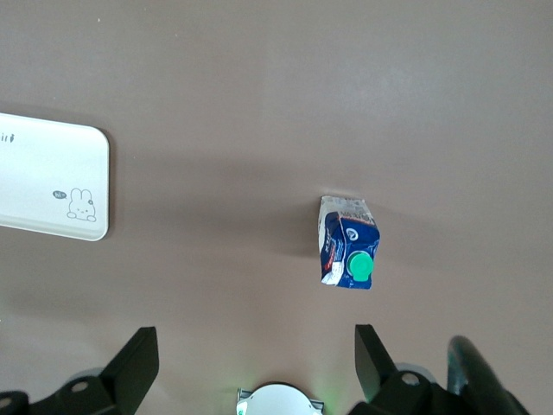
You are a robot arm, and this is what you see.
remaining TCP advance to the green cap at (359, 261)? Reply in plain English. 246 millimeters in the pointing direction.
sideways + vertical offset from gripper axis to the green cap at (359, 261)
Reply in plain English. Move 114 millimeters to the right and 34 millimeters down.
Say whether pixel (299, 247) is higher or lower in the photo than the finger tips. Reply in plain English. In the photo, pixel (299, 247) appears higher than the finger tips.
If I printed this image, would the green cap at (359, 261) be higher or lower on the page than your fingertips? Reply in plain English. The green cap at (359, 261) is higher in the image.
